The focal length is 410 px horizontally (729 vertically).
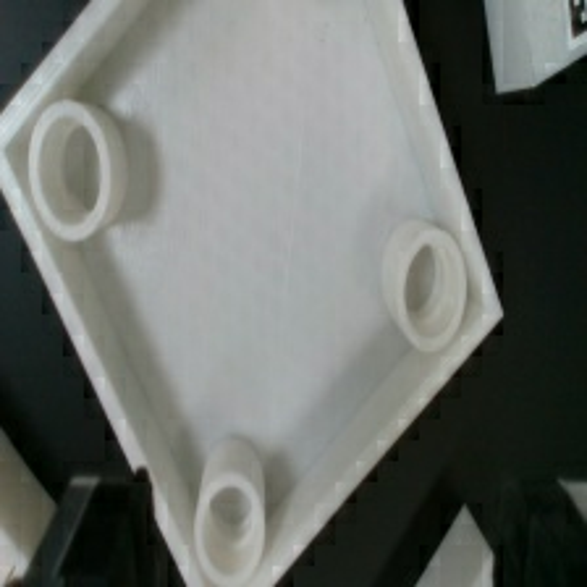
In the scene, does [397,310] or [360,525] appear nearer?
[397,310]

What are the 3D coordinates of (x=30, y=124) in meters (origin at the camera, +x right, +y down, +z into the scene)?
(-0.113, -0.039, 0.175)

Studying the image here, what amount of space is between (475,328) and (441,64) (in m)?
0.077

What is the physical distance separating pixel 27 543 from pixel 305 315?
0.142 m

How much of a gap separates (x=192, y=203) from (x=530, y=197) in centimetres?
17.7

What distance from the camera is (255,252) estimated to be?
20.7 cm

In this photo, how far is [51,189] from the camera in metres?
0.180

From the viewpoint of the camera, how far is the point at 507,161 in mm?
218

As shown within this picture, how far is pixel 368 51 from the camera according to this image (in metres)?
0.202

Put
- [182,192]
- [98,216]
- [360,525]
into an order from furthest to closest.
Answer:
[360,525], [182,192], [98,216]

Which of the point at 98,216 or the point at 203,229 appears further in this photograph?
the point at 203,229

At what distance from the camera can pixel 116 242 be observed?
0.660 ft

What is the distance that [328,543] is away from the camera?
0.231 meters

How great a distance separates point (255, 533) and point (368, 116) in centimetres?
12.7

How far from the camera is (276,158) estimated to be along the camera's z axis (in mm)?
203

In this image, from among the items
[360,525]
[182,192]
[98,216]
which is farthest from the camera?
[360,525]

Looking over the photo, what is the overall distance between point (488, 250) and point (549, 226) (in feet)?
0.113

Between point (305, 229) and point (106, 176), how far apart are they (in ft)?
0.300

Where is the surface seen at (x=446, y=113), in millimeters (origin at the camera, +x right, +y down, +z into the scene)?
(76, -50, 213)

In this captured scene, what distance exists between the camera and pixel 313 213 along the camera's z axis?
208 millimetres

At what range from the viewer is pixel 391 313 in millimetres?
202

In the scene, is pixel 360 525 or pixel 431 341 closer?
pixel 431 341

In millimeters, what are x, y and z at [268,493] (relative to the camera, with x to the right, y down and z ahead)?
(-16, 62, 222)
